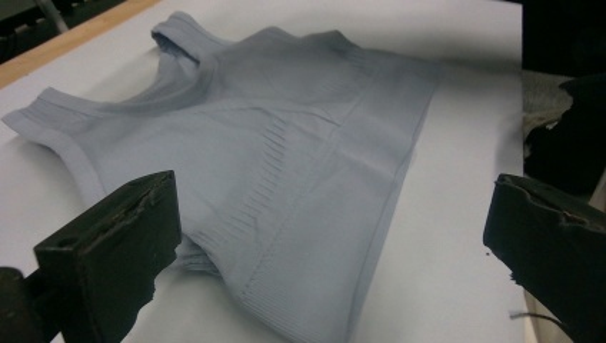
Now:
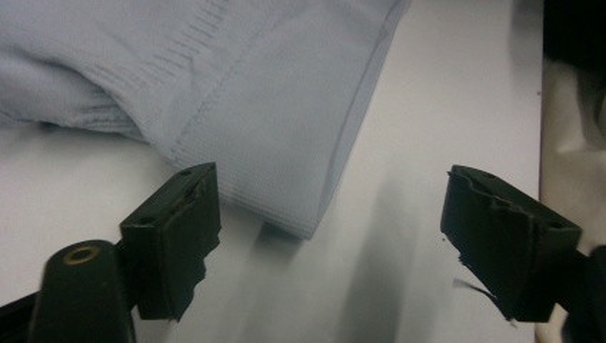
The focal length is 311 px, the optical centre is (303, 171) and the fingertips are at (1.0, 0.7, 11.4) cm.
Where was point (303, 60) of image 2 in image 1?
[333, 213]
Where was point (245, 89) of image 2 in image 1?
[291, 241]
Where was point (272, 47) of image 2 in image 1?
[311, 205]
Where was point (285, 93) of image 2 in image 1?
[319, 242]
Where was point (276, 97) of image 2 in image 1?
[313, 246]
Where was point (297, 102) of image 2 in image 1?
[329, 248]
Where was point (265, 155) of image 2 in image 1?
[305, 295]
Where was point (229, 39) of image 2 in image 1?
[281, 201]
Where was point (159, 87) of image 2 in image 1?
[235, 243]
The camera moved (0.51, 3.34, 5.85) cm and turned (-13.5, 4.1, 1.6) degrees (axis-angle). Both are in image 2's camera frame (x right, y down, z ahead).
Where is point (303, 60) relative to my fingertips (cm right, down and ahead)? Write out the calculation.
Match in image 1: (333, 213)
Lens distortion: small
With the camera's turn undone = (333, 213) rotated by (13.5, -4.1, -1.6) degrees = (311, 139)
Parallax in y = 139 - 60 = 79 px
Pixels from centre = 139 - 171 = -32 px
Depth = (focal length * move down - pixels from centre * move ahead) / parallax = (311 * 3.34 - (-32) * 5.85) / 79 = (1038.74 - (-187.2)) / 79 = 1225.94 / 79 = 15.5 cm
Right of the camera = (x - centre x) * depth / focal length = (303 - 303) * 15.5 / 311 = 0.0 cm
Down from the camera = (y - centre y) * depth / focal length = (60 - 171) * 15.5 / 311 = -5.5 cm
From the fingertips = (right, down, depth) - fingertips = (0.0, -5.5, 15.5) - (1.0, 0.7, 11.4) = (-1.0, -6.2, 4.1) cm
Between the fingers? no
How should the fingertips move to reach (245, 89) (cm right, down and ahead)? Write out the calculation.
Match in image 1: (291, 241)
Lens distortion: small
With the camera's turn undone = (291, 241) rotated by (13.5, -4.1, -1.6) degrees = (270, 167)
Parallax in y = 167 - 89 = 78 px
Pixels from centre = 167 - 171 = -4 px
Depth = (focal length * move down - pixels from centre * move ahead) / parallax = (311 * 3.34 - (-4) * 5.85) / 78 = (1038.74 - (-23.4)) / 78 = 1062.14 / 78 = 13.6 cm
Right of the camera = (x - centre x) * depth / focal length = (245 - 303) * 13.6 / 311 = -2.5 cm
Down from the camera = (y - centre y) * depth / focal length = (89 - 171) * 13.6 / 311 = -3.6 cm
From the fingertips = (right, down, depth) - fingertips = (-2.5, -3.6, 13.6) - (1.0, 0.7, 11.4) = (-3.5, -4.3, 2.2) cm
Between the fingers? no
